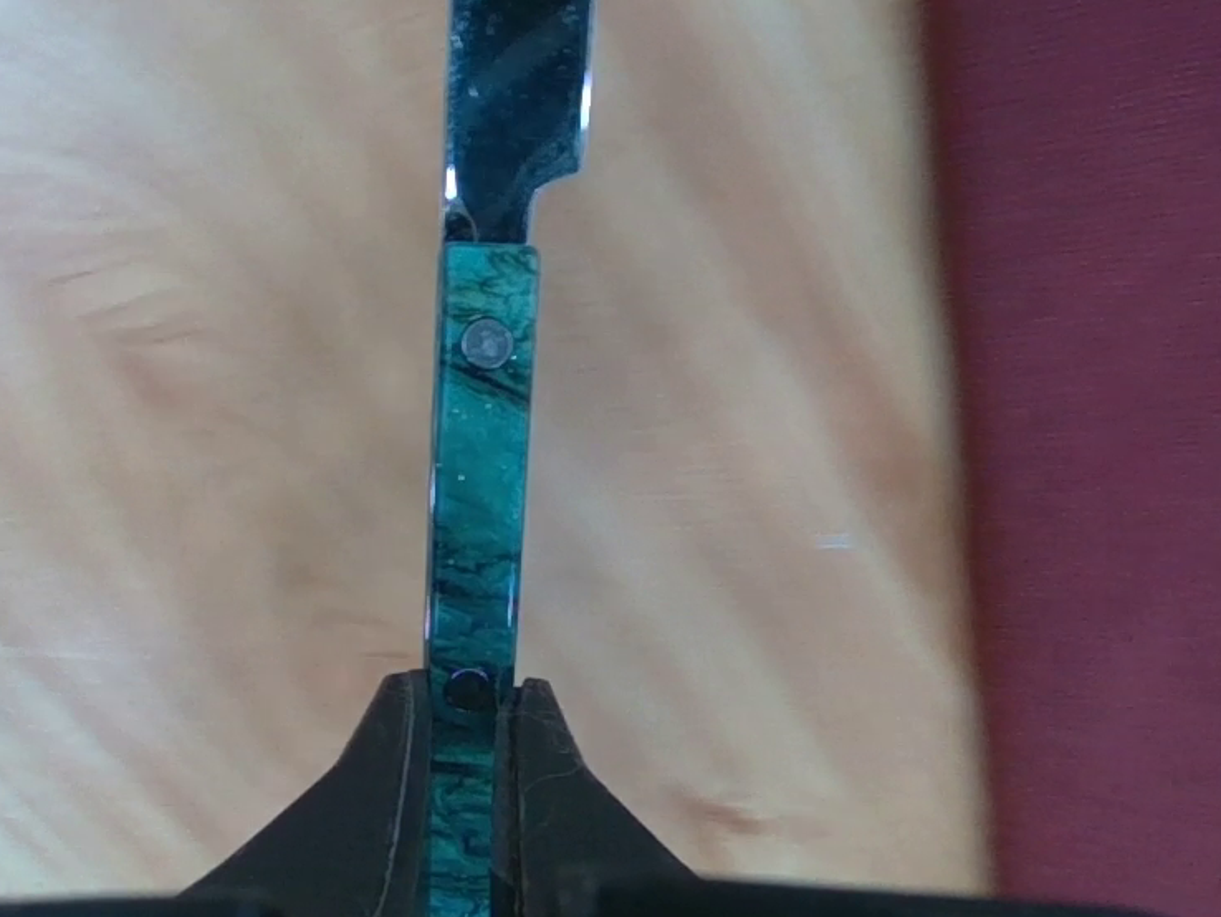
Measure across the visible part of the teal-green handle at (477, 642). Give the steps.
Physical size ≈ 1.1 cm
Endpoints: (426, 640), (515, 645)
Size in the image = √((515 − 426)² + (645 − 640)²) = 89 px
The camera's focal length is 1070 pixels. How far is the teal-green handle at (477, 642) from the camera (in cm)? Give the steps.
Depth = focal length × physical size ÷ size in the image = 1070 × 1.1 ÷ 89 = 13.2 cm
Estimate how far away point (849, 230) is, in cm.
17.7
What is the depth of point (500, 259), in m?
0.127
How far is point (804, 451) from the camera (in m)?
0.190
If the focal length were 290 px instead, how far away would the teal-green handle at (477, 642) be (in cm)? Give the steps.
Depth = focal length × physical size ÷ size in the image = 290 × 1.1 ÷ 89 = 3.6 cm
